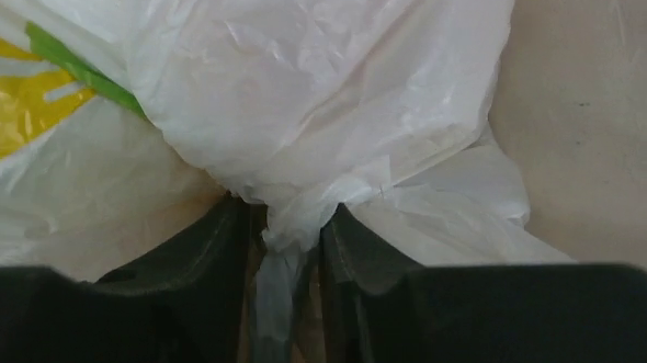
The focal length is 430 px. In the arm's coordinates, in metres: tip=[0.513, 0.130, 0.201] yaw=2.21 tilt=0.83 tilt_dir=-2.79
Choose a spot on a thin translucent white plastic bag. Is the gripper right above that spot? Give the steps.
Thin translucent white plastic bag: at (307, 33)
Going straight down, the gripper lands at: (281, 191)
Error right in the picture ≈ 0.001 m
Error up in the picture ≈ 0.050 m
Picture right, in the arm's axes = (cos(yaw), sin(yaw)) = (cos(2.21), sin(2.21)) = (-0.597, 0.803)
Picture up, in the arm's axes = (-sin(yaw), cos(yaw)) = (-0.803, -0.597)
Move = error right × picture right + error up × picture up = 0.001 × (-0.597, 0.803) + 0.050 × (-0.803, -0.597) = (-0.041, -0.029) m
Target = tip + move = (0.513, 0.130) + (-0.041, -0.029) = (0.472, 0.101) m
Length of the move = √((-0.041)² + (-0.029)²) = 0.050 m
Lined up (within 0.02 m)? 0.050 ≥ 0.02, so no
